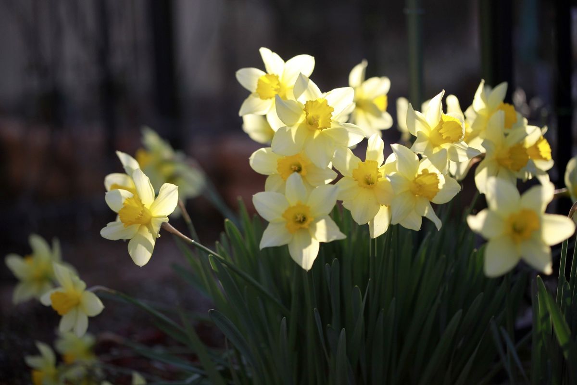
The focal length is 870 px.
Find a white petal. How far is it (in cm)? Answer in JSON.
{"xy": [303, 249], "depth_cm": 67.4}
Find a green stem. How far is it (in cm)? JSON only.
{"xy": [229, 266], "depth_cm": 72.2}
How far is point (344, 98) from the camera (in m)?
0.706
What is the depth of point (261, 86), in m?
0.753
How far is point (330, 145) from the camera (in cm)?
69.7
